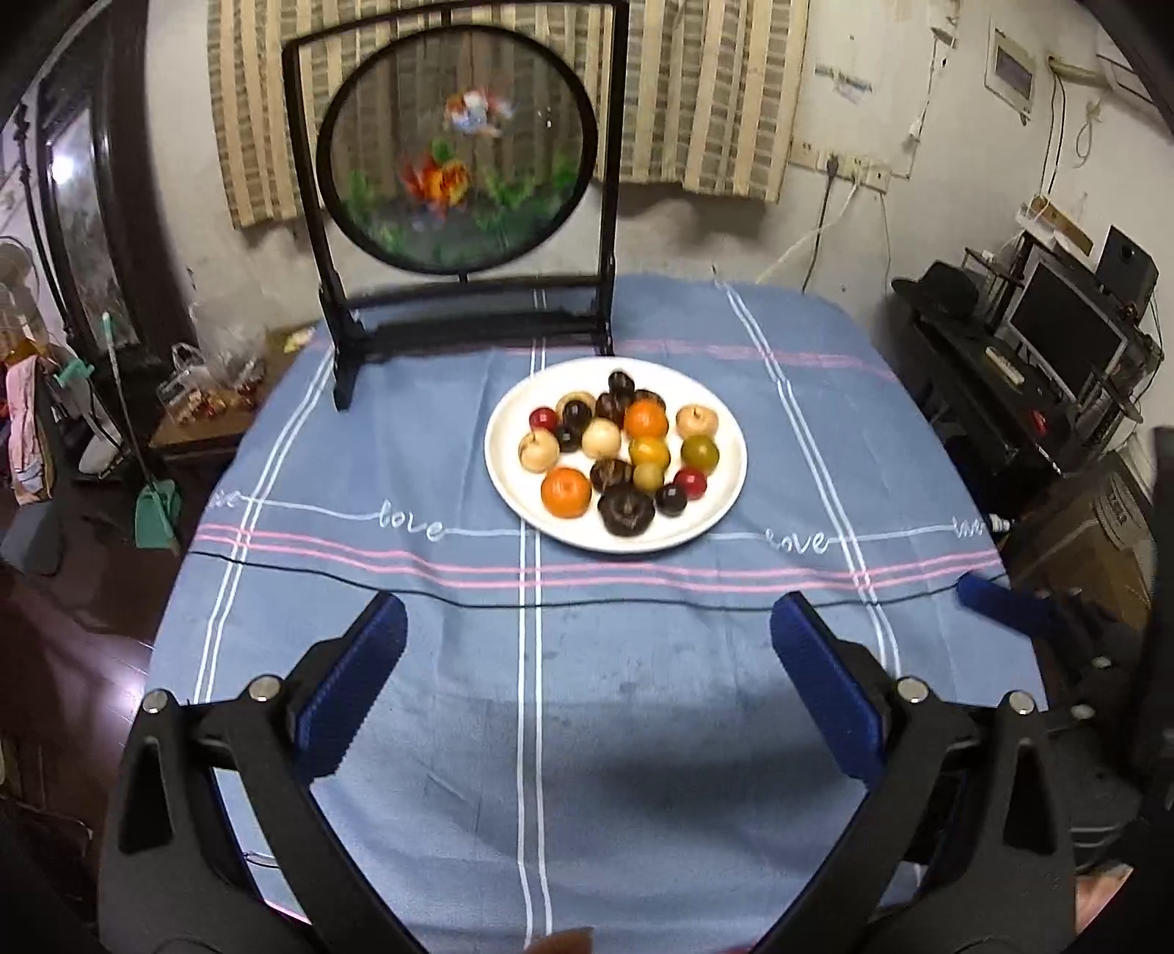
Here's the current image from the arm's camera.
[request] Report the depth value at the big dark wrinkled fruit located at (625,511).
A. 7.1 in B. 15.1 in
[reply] B. 15.1 in
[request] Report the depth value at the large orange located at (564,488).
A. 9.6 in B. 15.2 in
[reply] B. 15.2 in
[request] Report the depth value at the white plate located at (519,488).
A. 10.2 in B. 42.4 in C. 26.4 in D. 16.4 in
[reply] D. 16.4 in
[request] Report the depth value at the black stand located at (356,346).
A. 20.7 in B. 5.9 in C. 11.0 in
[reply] A. 20.7 in
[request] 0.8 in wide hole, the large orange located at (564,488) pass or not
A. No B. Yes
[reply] A. No
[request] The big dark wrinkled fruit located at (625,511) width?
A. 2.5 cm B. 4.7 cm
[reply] B. 4.7 cm
